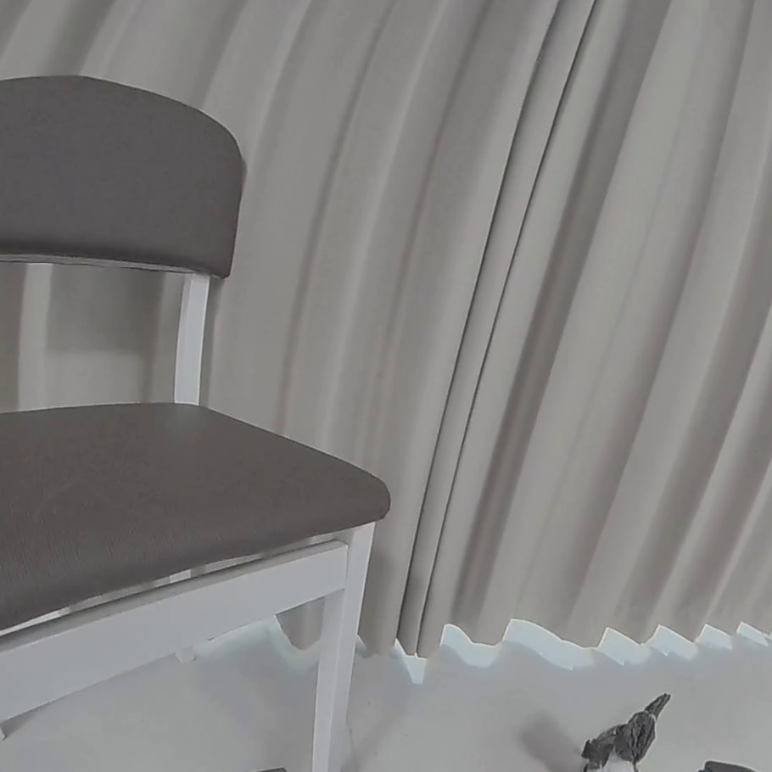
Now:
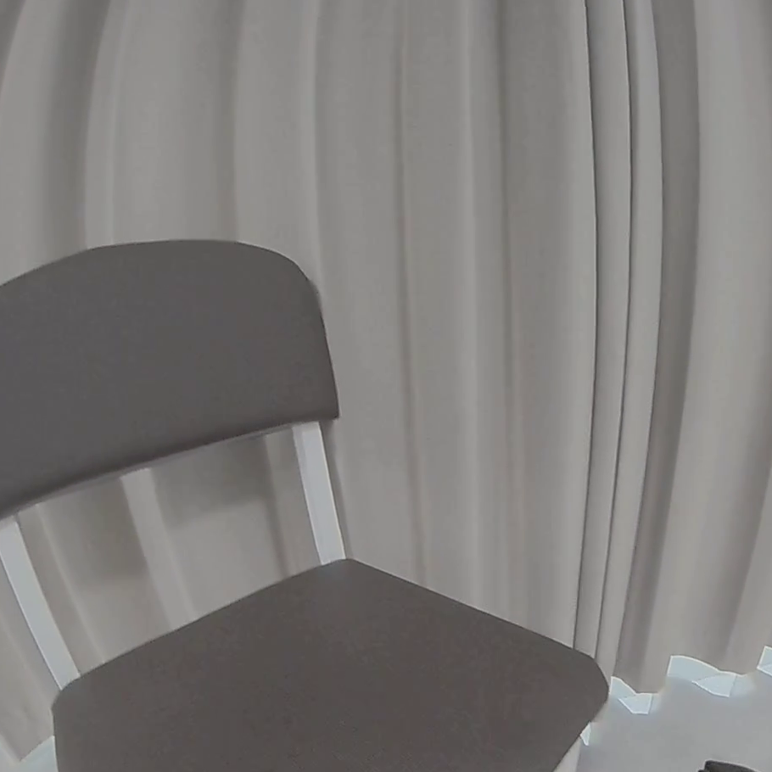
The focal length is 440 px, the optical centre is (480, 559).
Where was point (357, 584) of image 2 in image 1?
[198, 416]
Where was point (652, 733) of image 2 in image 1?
[481, 683]
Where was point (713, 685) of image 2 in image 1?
[553, 654]
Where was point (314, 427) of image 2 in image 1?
[204, 283]
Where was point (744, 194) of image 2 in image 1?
[655, 195]
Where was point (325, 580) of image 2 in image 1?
[173, 410]
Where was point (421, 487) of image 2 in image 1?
[293, 378]
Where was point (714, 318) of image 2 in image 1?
[599, 287]
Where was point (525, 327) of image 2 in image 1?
[422, 250]
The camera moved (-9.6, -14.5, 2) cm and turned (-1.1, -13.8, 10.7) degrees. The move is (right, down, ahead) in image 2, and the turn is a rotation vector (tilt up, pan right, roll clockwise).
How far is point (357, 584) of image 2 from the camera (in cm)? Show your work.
Match in image 1: (198, 416)
Lens distortion: too large to triangulate
Estimated depth ~ 47.1 cm
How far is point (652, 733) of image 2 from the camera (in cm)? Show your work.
Match in image 1: (481, 683)
Lens distortion: too large to triangulate
Estimated depth ~ 81.3 cm
